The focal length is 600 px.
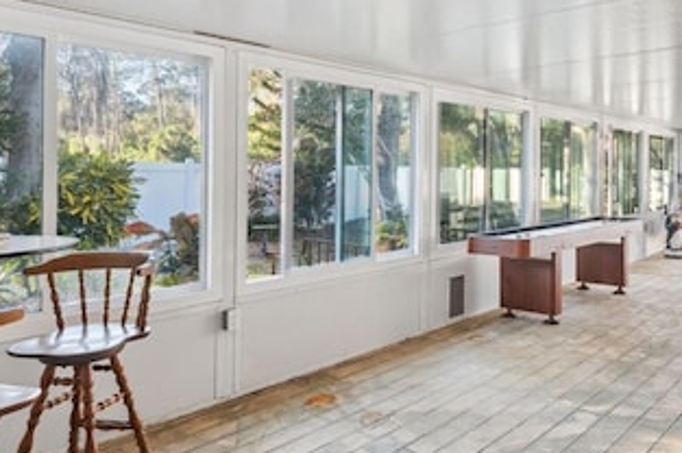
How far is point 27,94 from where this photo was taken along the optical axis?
3332 mm

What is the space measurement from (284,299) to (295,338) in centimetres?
30

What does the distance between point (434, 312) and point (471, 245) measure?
2.32 ft

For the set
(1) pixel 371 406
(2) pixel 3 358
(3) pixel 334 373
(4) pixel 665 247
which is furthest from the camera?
(4) pixel 665 247

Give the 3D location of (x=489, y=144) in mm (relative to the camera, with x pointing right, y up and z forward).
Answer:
(1574, 862, 6121)

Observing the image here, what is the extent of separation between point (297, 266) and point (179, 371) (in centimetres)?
104

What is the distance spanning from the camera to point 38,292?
11.2 ft

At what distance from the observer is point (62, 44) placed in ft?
11.2

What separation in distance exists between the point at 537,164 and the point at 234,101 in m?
3.95

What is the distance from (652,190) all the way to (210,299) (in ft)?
26.8

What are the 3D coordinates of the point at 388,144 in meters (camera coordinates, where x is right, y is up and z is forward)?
(0.44, 0.71, 5.13)

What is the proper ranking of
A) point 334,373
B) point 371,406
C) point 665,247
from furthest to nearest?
1. point 665,247
2. point 334,373
3. point 371,406

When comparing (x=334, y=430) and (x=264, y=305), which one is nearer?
(x=334, y=430)

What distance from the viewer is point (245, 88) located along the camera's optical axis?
402 cm

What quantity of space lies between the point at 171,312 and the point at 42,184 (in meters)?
0.97

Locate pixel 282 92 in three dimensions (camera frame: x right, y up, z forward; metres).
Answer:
(-0.38, 0.95, 4.30)

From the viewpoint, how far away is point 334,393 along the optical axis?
404 centimetres

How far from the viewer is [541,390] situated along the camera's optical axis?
12.5 feet

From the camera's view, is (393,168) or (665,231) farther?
(665,231)

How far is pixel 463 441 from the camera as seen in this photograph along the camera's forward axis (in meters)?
3.19

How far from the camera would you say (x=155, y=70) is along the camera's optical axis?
12.4 feet

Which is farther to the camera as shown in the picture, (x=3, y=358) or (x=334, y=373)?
(x=334, y=373)

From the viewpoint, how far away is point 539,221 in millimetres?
6761
